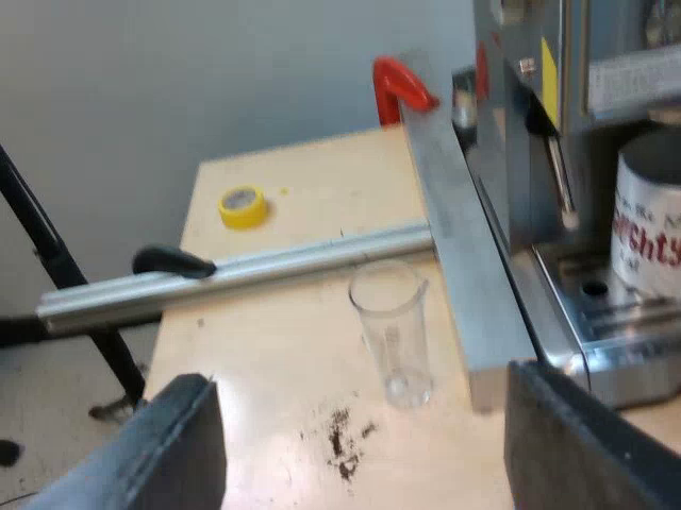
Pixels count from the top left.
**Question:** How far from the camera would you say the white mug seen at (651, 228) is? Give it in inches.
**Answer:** about 17.5 inches

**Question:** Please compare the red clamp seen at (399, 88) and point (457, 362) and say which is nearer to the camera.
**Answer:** point (457, 362)

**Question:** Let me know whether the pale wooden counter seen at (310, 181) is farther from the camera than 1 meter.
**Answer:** nope

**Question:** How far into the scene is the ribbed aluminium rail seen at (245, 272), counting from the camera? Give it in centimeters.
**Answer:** about 64.5 centimeters

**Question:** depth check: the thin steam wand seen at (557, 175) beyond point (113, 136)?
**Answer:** nope

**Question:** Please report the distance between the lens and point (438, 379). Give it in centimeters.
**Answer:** about 53.4 centimeters

